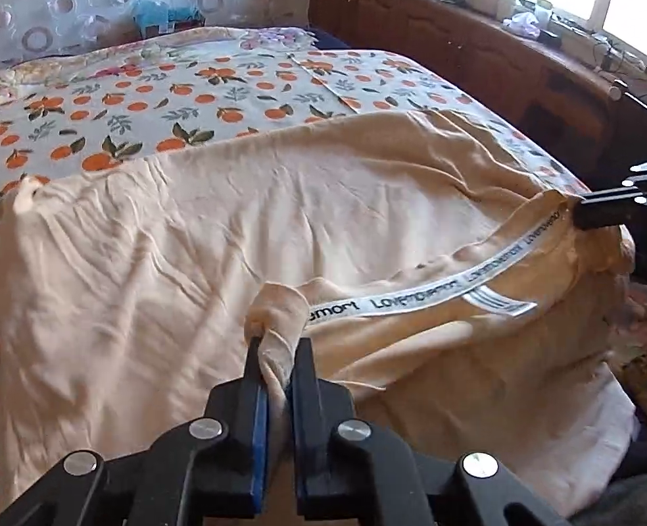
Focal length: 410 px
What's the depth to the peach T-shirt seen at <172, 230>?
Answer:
23.9 cm
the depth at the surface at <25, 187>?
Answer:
20.7 cm
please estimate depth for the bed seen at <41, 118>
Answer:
32.1 cm
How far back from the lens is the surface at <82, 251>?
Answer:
20.4 cm
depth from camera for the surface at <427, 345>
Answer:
14.7 cm
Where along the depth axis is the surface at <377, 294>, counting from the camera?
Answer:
15.5 cm
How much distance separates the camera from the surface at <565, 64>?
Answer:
112.7 cm
